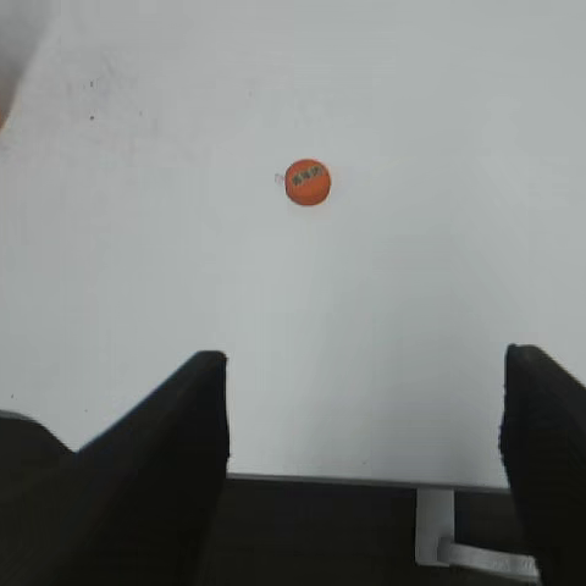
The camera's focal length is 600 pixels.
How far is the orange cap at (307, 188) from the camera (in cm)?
40.4
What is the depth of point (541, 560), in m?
0.104
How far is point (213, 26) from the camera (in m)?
0.451
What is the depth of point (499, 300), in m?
0.358
